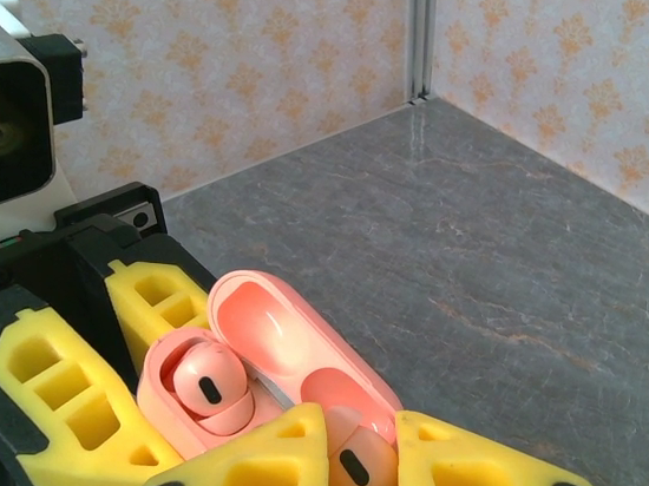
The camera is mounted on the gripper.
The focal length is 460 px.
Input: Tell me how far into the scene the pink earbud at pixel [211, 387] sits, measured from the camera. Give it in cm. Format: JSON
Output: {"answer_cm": 10.3}
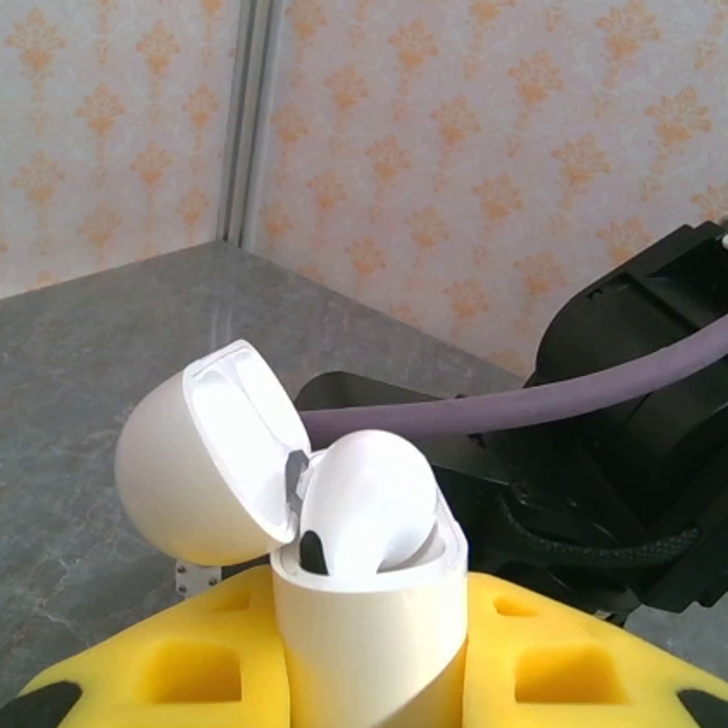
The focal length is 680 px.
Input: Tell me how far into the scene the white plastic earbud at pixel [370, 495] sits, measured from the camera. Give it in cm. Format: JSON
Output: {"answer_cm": 7.4}
